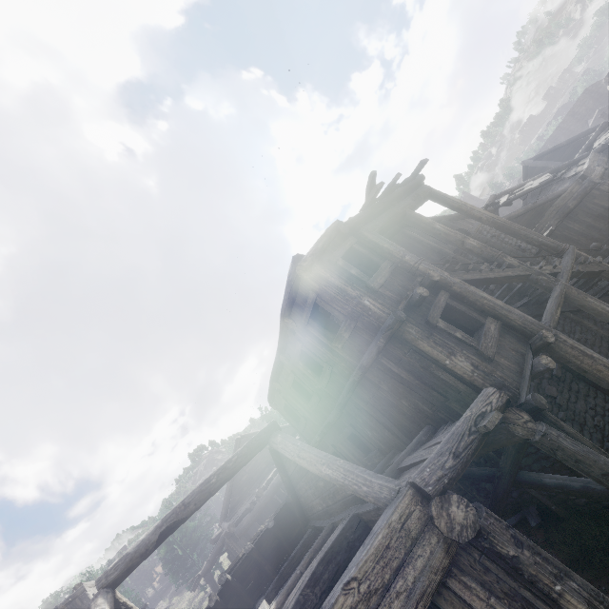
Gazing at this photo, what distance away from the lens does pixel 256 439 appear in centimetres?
850

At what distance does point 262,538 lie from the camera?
373 inches

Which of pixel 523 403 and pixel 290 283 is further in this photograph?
pixel 290 283

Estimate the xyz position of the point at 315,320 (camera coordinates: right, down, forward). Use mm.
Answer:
(308, 442, 8570)

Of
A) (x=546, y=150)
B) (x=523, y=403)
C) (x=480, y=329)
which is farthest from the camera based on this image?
(x=546, y=150)

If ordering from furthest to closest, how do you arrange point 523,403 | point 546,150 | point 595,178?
point 546,150 > point 595,178 > point 523,403

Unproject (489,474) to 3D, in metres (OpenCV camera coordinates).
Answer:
(4.53, 4.16, 7.46)

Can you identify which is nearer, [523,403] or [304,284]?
[523,403]

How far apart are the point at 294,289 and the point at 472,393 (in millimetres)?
4850

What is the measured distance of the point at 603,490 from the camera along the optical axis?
223 inches

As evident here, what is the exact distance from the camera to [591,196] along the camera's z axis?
583 inches

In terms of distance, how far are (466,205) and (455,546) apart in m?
10.4

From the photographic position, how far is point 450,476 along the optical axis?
14.1ft

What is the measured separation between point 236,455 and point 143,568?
96245 mm

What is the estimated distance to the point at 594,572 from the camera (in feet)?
24.3

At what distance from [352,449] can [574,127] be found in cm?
6291

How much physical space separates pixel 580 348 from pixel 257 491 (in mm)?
17395

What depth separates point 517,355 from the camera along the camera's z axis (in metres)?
6.69

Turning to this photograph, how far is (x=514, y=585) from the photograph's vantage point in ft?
12.2

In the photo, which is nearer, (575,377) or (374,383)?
(374,383)

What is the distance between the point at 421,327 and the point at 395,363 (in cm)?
110

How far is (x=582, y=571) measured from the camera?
25.3 feet

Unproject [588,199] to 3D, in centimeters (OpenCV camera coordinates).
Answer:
(1391, -515, 1491)
